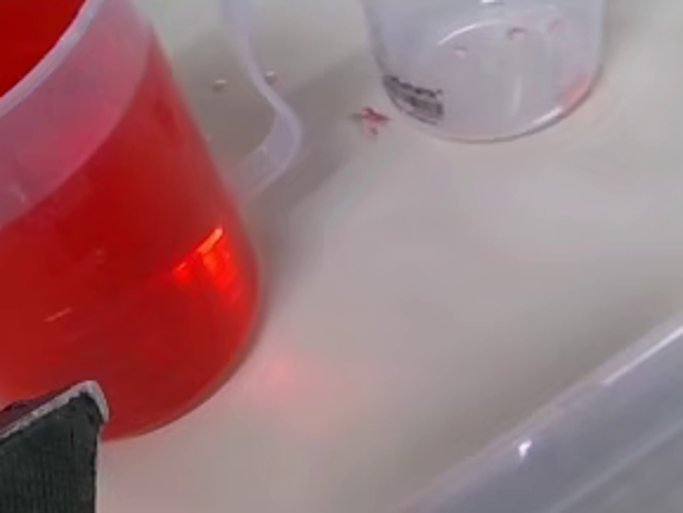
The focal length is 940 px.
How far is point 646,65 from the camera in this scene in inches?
10.20

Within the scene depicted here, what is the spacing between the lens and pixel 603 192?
23.4 cm

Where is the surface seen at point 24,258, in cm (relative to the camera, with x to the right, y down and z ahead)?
(-6.0, 0.1, 17.6)

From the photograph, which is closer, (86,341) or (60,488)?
(60,488)

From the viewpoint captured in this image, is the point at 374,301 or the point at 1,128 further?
the point at 374,301

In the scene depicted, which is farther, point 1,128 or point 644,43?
point 644,43

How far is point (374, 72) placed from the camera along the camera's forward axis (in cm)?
27.3

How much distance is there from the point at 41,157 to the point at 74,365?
62mm

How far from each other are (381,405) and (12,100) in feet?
0.321

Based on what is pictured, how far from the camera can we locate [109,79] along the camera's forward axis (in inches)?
6.57

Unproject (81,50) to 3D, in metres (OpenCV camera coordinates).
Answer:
(-0.043, -0.034, 0.159)

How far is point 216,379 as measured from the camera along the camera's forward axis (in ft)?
0.750

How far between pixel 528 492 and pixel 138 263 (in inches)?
3.62

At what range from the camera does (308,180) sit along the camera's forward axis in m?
0.253

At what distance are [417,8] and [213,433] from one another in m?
0.121

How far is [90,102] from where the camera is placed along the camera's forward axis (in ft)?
0.540

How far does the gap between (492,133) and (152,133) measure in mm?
101

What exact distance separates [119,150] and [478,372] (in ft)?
0.291

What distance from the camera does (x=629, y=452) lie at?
0.180m

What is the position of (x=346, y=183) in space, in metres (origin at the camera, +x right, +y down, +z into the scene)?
(0.001, -0.019, 0.251)

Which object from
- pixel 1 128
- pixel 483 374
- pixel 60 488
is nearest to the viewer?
pixel 60 488

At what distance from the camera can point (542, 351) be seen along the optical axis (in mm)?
205

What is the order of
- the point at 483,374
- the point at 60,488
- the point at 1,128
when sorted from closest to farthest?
1. the point at 60,488
2. the point at 1,128
3. the point at 483,374
